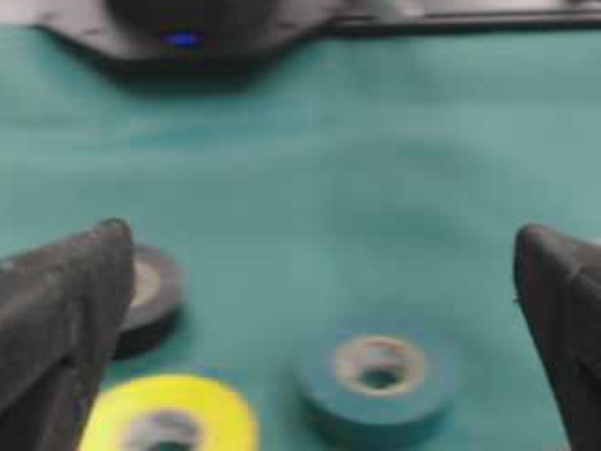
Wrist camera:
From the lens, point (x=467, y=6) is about 85.3cm away.
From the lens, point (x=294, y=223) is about 63.3cm away.
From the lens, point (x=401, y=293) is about 58.8cm away.
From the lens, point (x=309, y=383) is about 51.3cm away.
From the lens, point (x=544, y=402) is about 52.9cm away.
